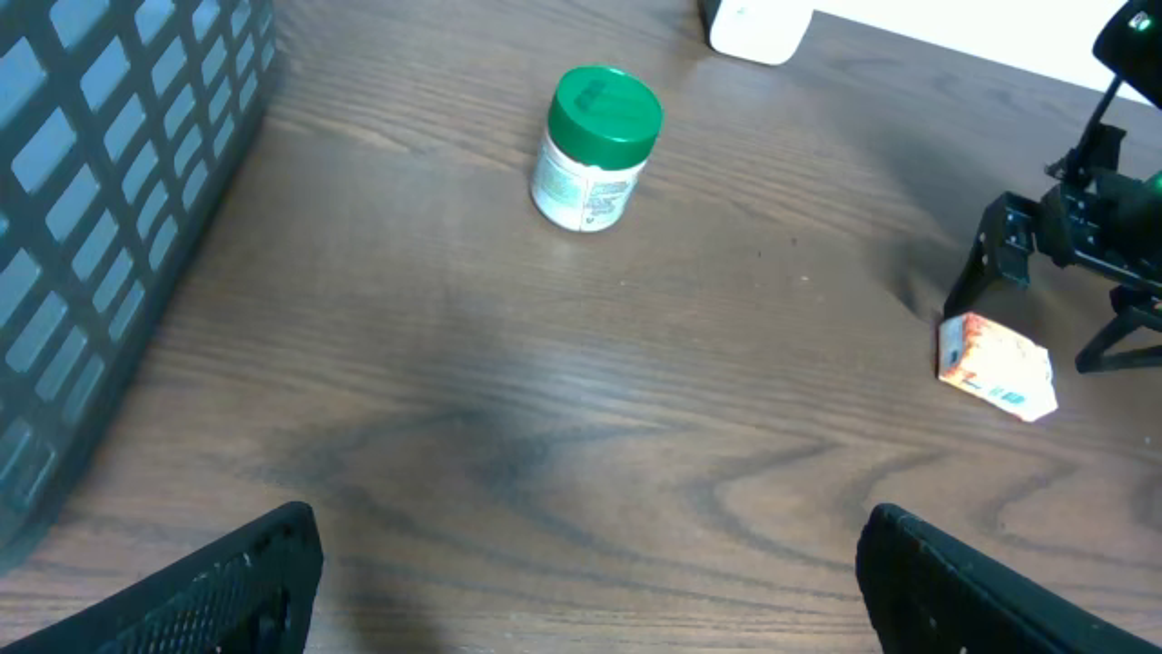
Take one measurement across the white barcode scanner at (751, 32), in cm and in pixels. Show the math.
Real size ≈ 8.7 cm
Edges: (709, 32), (803, 32)
Apparent size = 803 - 709 = 94 px
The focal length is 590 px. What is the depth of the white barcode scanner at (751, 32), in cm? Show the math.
Depth = focal length * real size / apparent size = 590 * 8.7 / 94 = 54.6 cm
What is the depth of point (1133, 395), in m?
0.467
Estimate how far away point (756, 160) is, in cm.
48.9
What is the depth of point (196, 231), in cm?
30.9
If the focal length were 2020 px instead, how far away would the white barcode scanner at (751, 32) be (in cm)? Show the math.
Depth = focal length * real size / apparent size = 2020 * 8.7 / 94 = 187.0 cm
